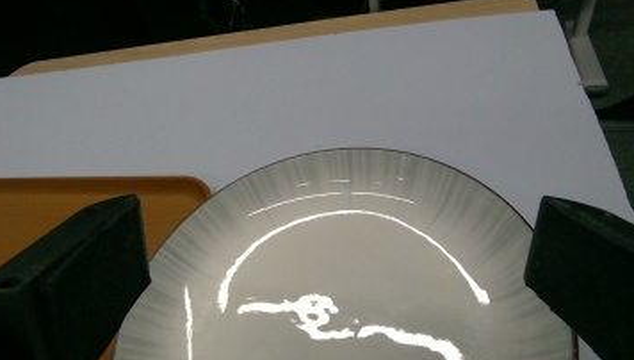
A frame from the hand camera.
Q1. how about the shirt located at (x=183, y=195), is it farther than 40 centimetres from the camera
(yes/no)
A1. I can't find the shirt in this picture.

